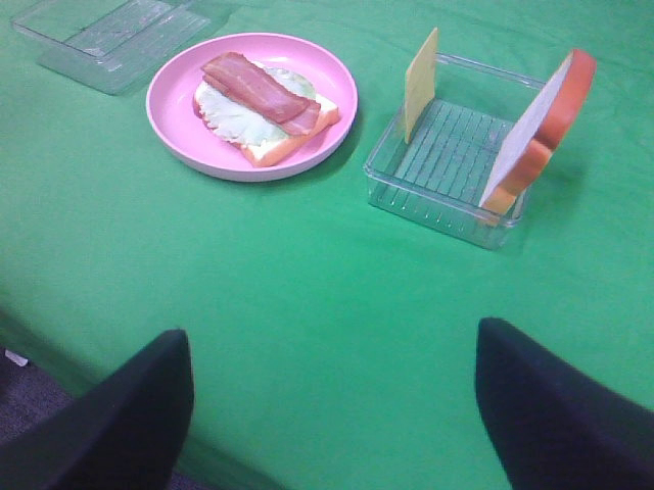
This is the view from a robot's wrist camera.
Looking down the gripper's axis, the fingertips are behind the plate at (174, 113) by 42 cm.
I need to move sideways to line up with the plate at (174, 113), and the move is 14 cm left.
